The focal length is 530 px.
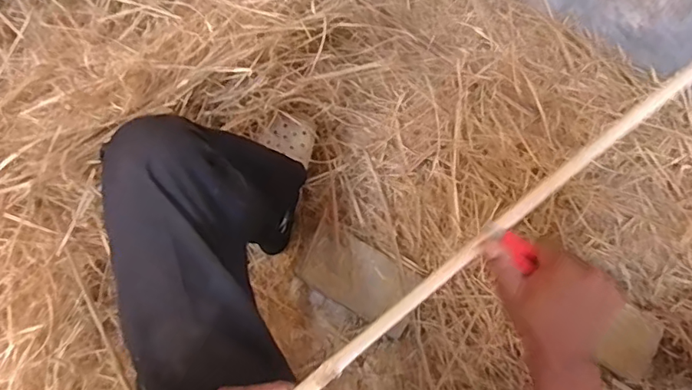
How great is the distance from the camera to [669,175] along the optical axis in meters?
0.81

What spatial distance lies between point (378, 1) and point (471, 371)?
2.446ft

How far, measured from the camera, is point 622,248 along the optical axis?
87.0 cm

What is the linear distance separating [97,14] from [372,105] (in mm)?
467

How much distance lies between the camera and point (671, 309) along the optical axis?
829 mm

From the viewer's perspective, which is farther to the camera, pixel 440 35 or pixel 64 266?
pixel 440 35

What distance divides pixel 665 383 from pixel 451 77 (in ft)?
1.96

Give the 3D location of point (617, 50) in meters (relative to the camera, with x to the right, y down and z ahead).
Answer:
(0.476, -0.253, 0.921)

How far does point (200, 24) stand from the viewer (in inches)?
27.79

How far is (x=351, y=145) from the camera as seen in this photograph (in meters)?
0.94

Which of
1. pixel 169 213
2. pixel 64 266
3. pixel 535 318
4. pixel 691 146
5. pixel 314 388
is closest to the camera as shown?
pixel 314 388

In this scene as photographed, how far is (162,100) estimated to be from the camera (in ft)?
2.19

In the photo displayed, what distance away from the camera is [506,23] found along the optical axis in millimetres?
996

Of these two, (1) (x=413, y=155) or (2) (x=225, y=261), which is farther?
(1) (x=413, y=155)

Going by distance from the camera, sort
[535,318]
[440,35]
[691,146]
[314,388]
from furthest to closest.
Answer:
[440,35]
[691,146]
[535,318]
[314,388]

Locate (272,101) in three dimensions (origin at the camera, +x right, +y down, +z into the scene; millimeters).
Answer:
(-111, -141, 795)

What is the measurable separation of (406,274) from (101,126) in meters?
0.51

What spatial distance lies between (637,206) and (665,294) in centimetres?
14.7

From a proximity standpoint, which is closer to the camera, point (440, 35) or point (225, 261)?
point (225, 261)

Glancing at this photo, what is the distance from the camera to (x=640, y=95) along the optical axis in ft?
2.94

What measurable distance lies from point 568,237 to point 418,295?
57.1 centimetres

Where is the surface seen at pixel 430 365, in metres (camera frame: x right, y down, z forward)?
(0.142, 0.286, 0.879)

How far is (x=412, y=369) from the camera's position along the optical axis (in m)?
0.88
